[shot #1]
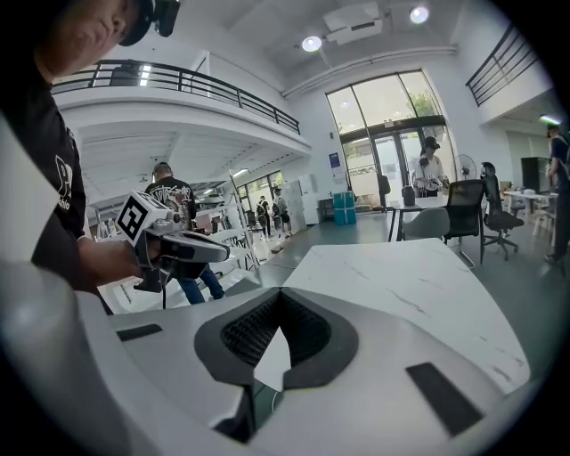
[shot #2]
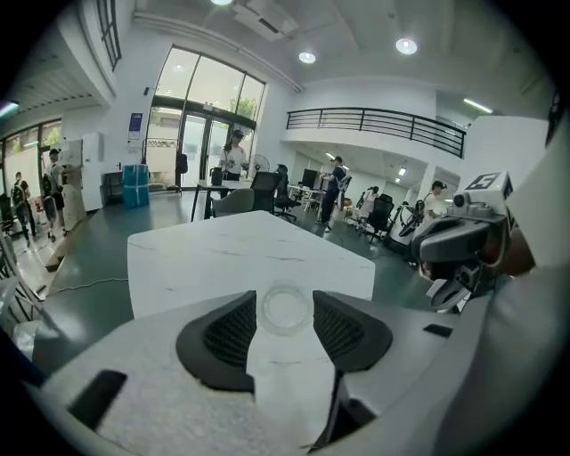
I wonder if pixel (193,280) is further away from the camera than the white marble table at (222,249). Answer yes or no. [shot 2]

no

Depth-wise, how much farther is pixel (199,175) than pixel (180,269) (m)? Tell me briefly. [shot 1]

The gap is 3.74 m.

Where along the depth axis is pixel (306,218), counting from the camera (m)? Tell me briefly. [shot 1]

It's 4.60 m away.

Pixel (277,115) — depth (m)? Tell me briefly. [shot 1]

3.24 m from the camera.

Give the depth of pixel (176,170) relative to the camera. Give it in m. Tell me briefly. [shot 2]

3.14 m.

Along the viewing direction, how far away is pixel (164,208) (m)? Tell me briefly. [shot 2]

It's 2.28 m away.

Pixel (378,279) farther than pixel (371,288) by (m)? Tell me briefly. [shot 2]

Pixel (378,279) is 1.19 m farther back.

